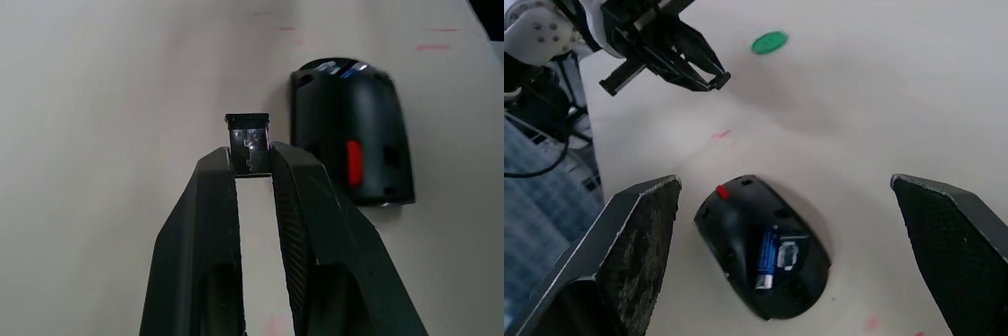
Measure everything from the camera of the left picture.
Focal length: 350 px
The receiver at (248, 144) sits 10.1 cm from the camera.
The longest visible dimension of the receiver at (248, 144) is 1.8 cm.
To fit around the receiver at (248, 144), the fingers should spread 1.1 cm.
